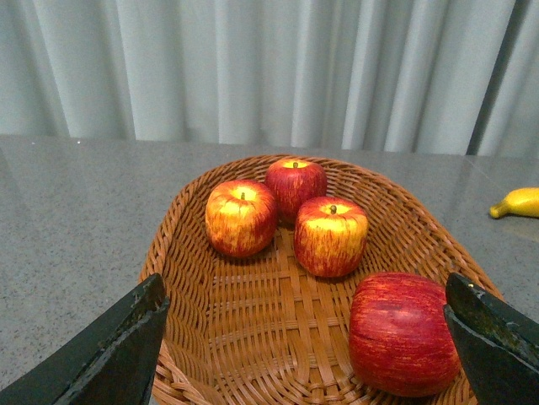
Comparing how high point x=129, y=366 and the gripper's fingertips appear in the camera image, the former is lower.
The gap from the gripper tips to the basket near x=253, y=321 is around 17.6 centimeters.
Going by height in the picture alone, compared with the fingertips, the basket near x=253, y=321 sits lower.
